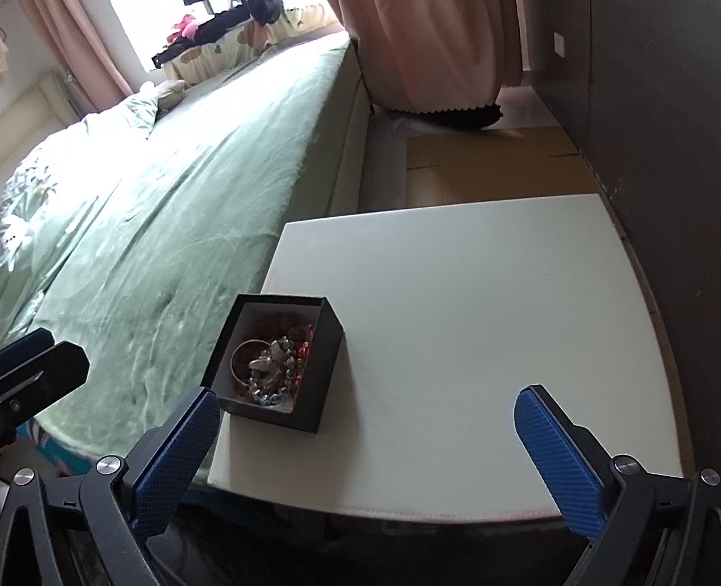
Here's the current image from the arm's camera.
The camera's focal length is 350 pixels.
Prompt: how far away is the point at column 352, row 347 from the camera in this shot
Use centimetres. Leave out the unit.
Response: 35.3

Prompt: how far away is the point at column 503, row 231 from the camera in this shot
Use centimetres. Leave out the unit.
Response: 38.4

Prompt: how far away is the point at column 292, row 92 from the camera in this shot
Use centimetres. Leave out the unit.
Response: 89.8

Prompt: how far away is the point at column 574, row 487 from the camera in this shot
Use centimetres. Leave out the unit.
Response: 6.6

Prompt: how far away is the point at column 373, row 55 from the camera in this shot
Use centimetres. Leave out the unit.
Response: 121.4

